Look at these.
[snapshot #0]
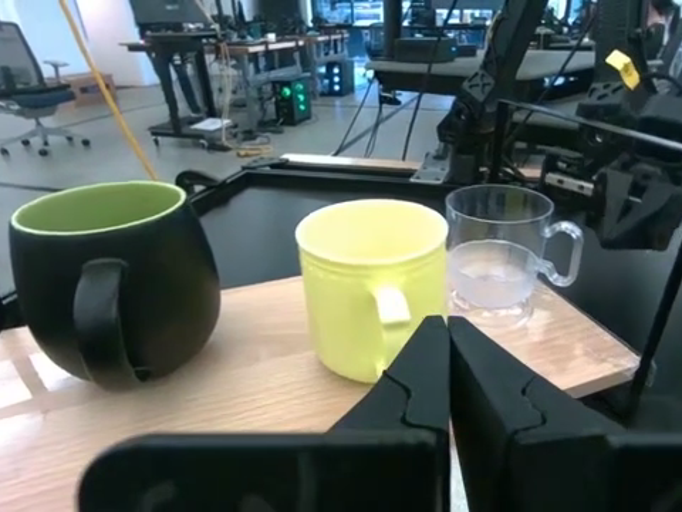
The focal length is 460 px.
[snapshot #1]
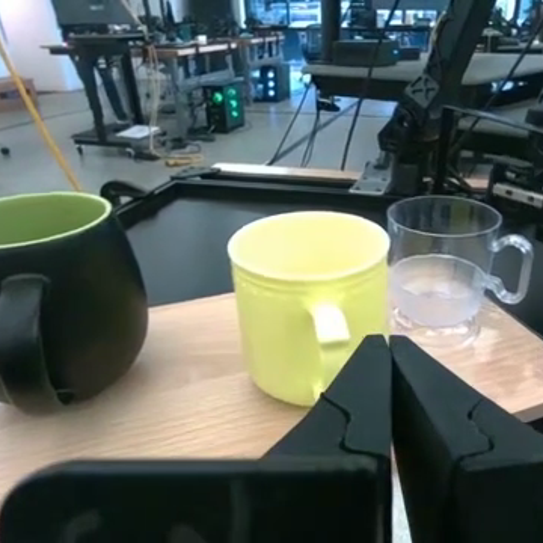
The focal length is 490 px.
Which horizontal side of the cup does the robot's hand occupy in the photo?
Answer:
right
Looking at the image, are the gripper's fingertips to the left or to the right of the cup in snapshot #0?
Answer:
right
